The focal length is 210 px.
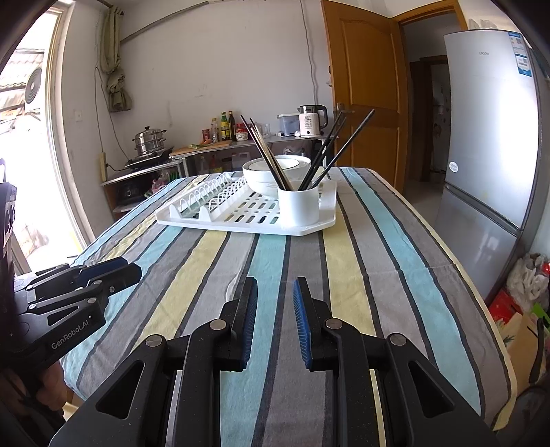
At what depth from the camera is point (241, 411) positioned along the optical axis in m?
0.123

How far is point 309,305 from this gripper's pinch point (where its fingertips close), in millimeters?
39

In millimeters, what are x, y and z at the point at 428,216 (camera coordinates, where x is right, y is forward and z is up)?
(1581, 1741, 146)

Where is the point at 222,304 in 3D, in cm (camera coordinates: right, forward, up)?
(-5.9, 22.9, -8.4)

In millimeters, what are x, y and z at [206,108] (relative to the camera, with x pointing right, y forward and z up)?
(-583, 1546, 1064)

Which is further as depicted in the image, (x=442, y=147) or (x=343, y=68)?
(x=442, y=147)

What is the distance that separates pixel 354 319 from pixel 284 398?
4.22 inches

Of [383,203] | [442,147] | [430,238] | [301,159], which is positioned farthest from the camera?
[442,147]

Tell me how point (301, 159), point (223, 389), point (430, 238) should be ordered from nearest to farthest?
point (223, 389), point (430, 238), point (301, 159)

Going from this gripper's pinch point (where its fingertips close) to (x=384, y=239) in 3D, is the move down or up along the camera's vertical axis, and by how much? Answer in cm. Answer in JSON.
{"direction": "up", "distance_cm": 2.3}

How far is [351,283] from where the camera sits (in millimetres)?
241

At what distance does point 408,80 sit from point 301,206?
2.013m

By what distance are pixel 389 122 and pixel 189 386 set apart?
1988mm

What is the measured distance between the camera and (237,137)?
5.187ft

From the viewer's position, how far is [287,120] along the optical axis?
151.1cm

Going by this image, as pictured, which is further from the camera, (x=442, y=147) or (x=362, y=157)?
(x=442, y=147)

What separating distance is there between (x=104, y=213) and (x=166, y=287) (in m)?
1.595

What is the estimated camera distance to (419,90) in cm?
197.5

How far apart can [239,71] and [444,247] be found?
6.237ft

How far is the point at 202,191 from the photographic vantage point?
1.857ft

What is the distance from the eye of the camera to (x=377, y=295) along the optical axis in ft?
0.713

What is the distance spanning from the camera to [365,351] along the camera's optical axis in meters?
0.061

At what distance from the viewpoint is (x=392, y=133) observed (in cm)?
150.0

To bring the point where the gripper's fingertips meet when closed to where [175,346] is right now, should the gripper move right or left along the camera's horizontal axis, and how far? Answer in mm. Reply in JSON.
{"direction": "left", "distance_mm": 40}

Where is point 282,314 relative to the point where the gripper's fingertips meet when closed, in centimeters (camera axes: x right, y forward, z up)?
(0.9, 8.3, -5.1)

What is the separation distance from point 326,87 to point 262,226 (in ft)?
6.075
